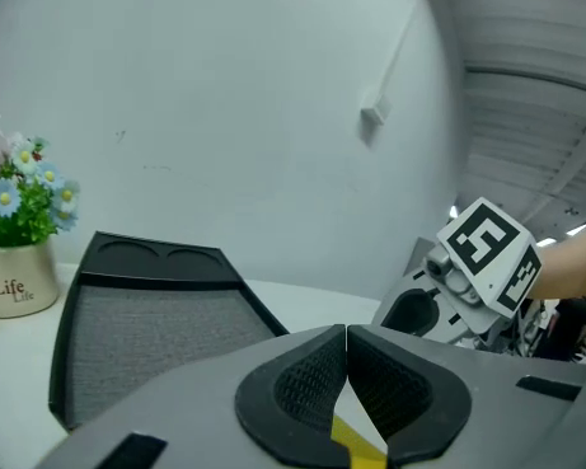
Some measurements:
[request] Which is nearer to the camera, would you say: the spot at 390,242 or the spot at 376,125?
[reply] The spot at 376,125, I think.
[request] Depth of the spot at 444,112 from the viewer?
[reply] About 85.4 centimeters from the camera.
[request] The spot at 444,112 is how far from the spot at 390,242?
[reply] They're about 94.6 centimeters apart.
